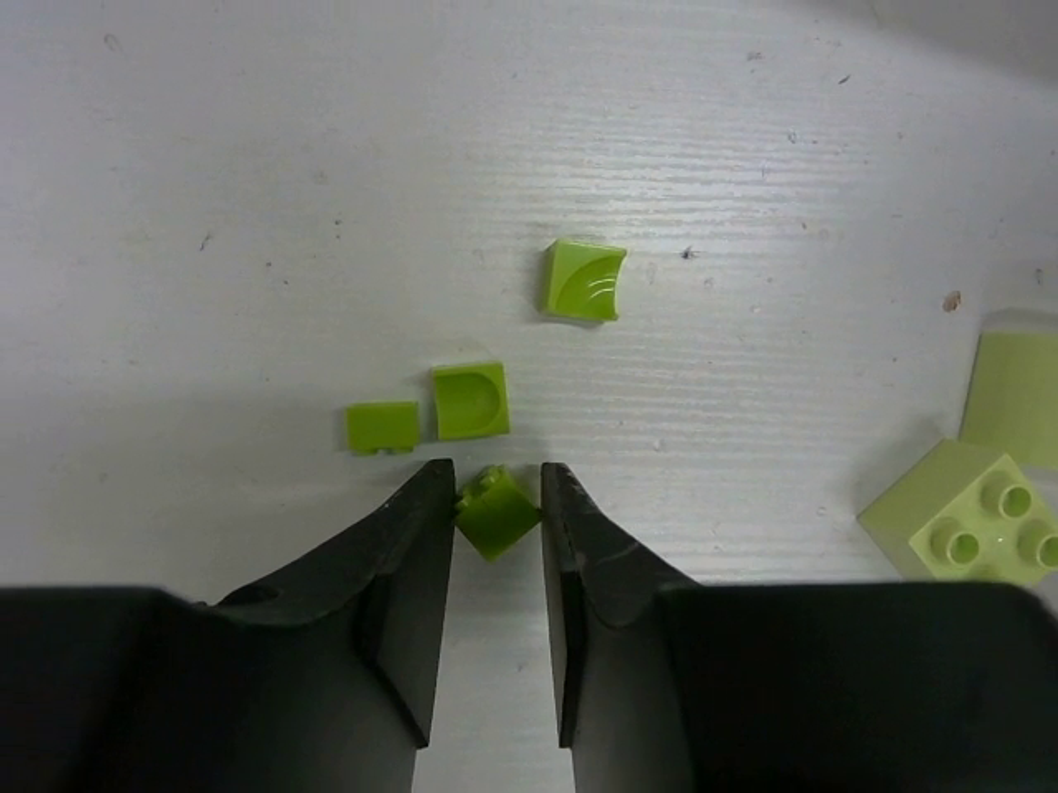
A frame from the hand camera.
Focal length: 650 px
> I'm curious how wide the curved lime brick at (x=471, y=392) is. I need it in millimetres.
16
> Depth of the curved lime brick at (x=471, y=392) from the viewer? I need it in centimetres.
14.3
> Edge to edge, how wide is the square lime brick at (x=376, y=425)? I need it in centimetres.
1.0
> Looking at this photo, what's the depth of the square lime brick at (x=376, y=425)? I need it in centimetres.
14.4
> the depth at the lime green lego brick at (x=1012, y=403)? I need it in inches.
6.2
